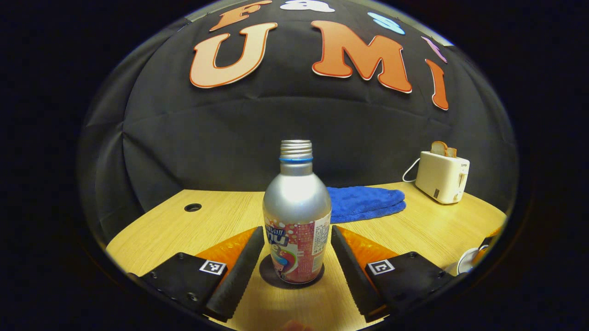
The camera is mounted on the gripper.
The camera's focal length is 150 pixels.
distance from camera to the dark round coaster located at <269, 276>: 5 inches
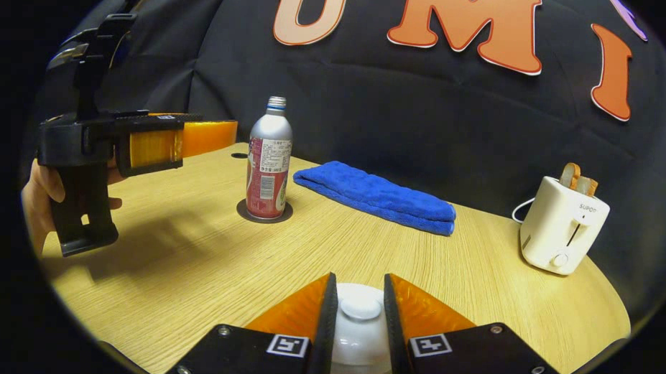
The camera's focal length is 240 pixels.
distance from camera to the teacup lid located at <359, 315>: 4 inches
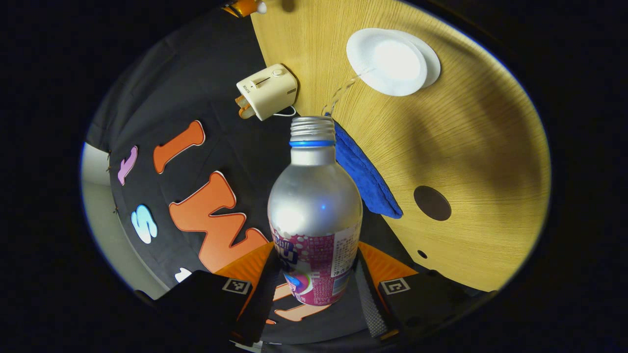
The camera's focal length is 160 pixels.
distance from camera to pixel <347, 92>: 9 inches
